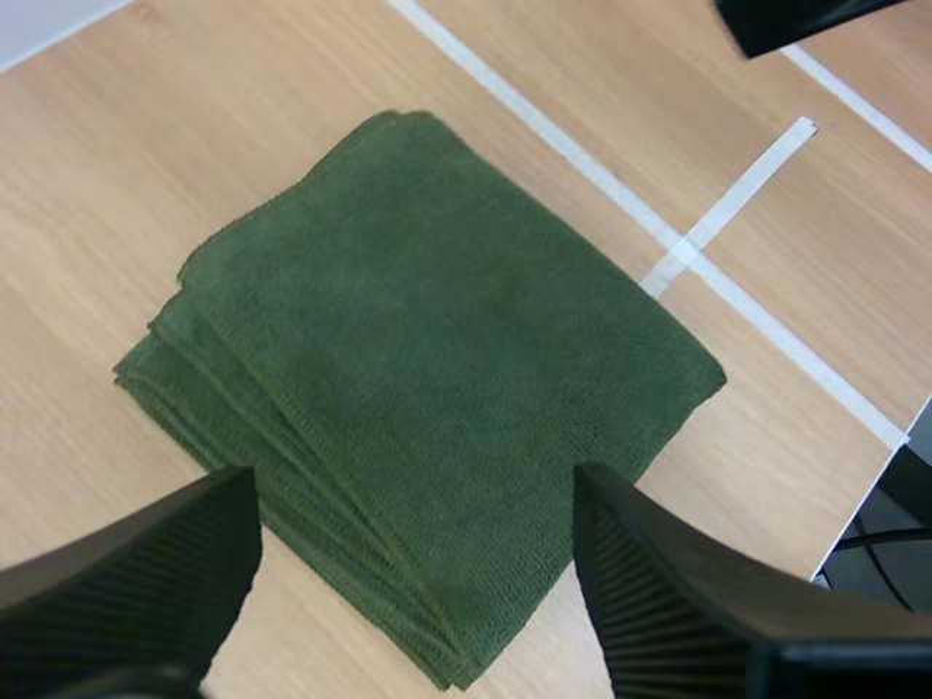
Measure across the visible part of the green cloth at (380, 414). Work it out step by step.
True span ~ 17.9 cm
Opposite edges: (275, 532), (556, 218)
Span in pixels = sqrt((556 - 275)**2 + (532 - 218)**2) = 421 px
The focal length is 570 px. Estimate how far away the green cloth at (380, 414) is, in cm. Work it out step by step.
Distance = focal length * true span / span in pixels = 570 * 17.9 / 421 = 24.2 cm
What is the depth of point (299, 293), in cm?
23.8
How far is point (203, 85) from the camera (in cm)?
29.0
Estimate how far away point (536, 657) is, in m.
0.233
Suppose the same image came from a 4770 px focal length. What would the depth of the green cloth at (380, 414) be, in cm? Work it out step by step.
Distance = focal length * true span / span in pixels = 4770 * 17.9 / 421 = 202.8 cm
